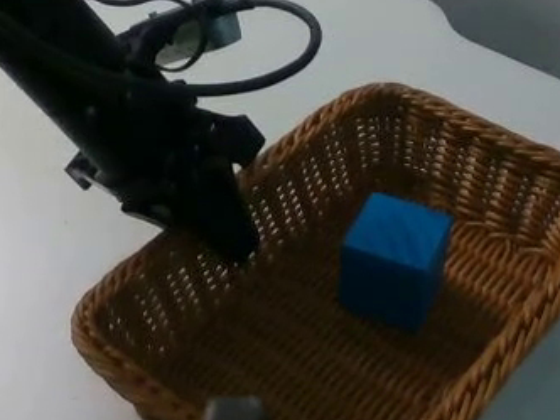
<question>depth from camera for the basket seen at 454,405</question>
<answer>About 0.503 metres</answer>
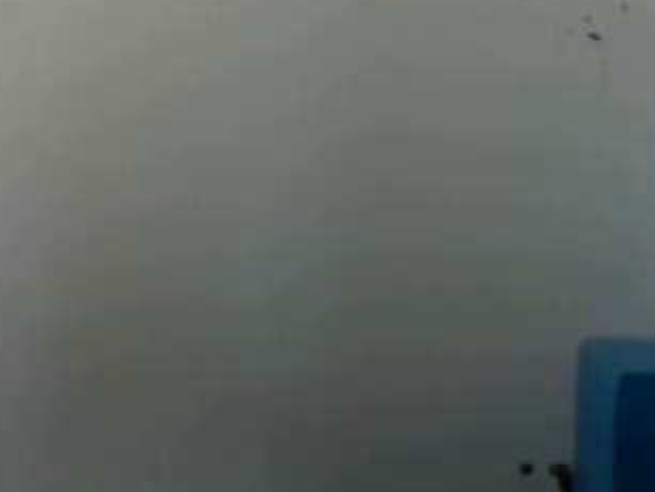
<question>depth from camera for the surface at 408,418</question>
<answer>About 0.197 metres</answer>
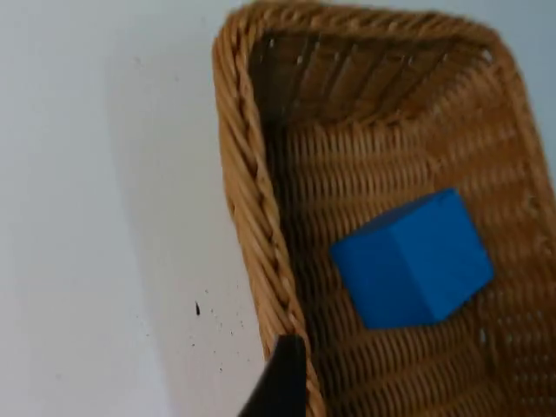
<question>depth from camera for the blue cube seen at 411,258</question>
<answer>About 0.236 metres</answer>
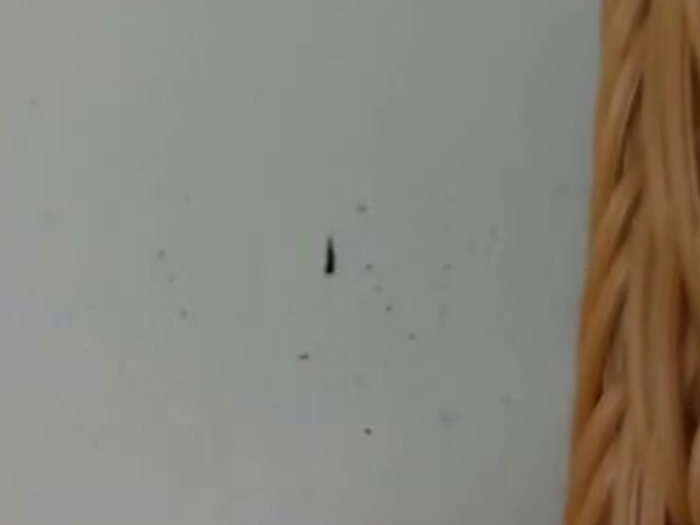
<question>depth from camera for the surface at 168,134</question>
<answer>About 0.182 metres</answer>
